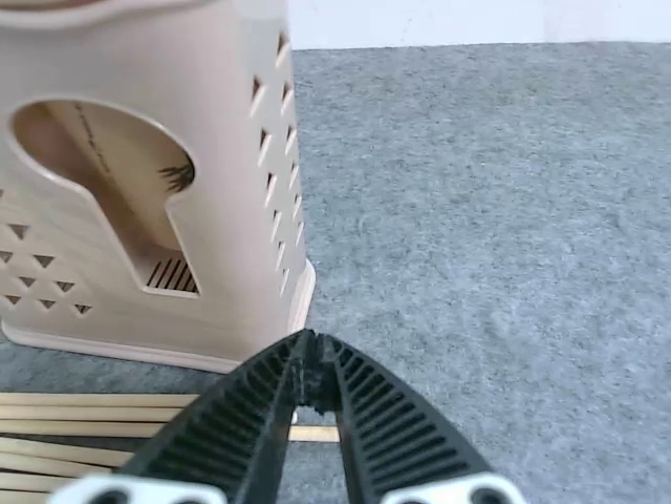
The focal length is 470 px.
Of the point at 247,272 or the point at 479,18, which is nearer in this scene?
the point at 247,272

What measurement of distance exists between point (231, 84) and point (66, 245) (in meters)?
0.088

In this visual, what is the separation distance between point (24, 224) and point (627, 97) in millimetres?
398

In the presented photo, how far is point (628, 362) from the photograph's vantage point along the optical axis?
0.213 meters

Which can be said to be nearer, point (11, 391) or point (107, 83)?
point (107, 83)

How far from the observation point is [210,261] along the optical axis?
15.1 centimetres

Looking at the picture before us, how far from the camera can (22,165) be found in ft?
0.424

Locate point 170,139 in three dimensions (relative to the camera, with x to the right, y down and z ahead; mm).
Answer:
(-46, -29, 122)

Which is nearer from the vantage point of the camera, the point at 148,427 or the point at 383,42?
the point at 148,427

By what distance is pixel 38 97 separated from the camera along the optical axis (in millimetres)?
108

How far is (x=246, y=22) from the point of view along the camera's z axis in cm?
11.1

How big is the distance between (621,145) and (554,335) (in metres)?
0.175

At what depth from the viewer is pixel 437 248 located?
25.9cm

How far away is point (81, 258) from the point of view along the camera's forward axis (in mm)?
162

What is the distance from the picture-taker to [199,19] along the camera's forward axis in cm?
9.6

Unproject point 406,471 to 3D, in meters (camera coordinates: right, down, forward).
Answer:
(0.009, 0.036, 0.077)

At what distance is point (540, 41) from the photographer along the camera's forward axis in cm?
42.5

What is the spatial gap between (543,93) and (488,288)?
205mm

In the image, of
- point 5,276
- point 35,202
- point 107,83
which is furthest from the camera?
point 5,276

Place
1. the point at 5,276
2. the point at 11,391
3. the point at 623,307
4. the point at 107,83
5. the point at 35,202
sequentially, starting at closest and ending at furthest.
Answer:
the point at 107,83 → the point at 35,202 → the point at 5,276 → the point at 11,391 → the point at 623,307

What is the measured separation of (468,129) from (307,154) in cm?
11.6

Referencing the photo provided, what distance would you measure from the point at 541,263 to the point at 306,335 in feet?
0.560

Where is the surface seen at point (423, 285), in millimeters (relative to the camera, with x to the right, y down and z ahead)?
(38, 17, 242)
